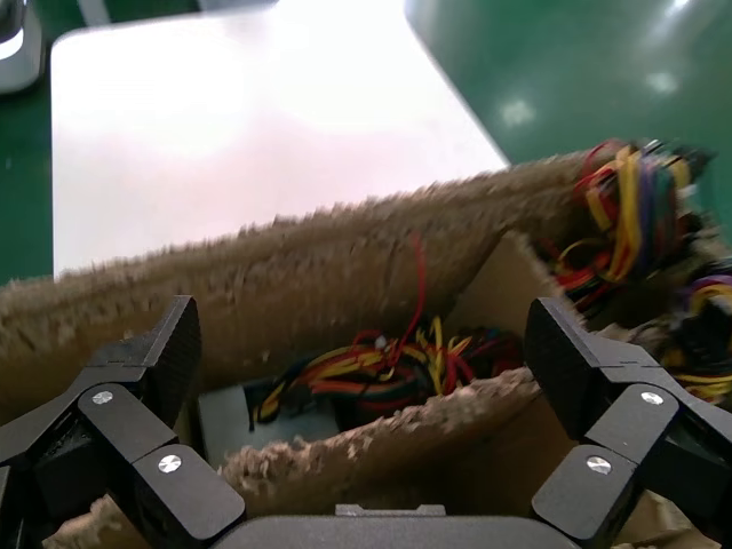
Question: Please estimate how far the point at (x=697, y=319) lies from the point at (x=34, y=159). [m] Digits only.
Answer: 1.831

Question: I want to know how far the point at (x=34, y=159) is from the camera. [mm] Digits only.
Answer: 1537

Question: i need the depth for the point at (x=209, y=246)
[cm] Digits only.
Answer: 23.5

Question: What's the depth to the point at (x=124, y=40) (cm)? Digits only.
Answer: 82.5

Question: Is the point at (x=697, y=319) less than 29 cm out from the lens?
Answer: yep

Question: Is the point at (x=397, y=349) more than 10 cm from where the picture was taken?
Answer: yep

